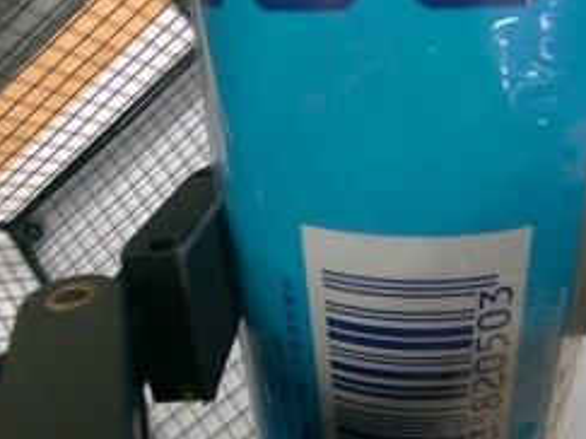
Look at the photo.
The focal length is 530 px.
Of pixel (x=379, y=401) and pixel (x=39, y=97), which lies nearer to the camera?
Pixel (x=379, y=401).
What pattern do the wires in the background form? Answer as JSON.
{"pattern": "grid"}
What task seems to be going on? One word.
Grasping
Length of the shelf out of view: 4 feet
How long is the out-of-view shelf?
The shelf is 4 feet long.
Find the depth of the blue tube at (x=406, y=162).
5.8 cm.
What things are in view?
A blue package with a barcode label, a black gripper finger and a black wire mesh are in view.
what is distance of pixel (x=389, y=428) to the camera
7.3 cm.
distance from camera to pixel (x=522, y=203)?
5.9 cm.
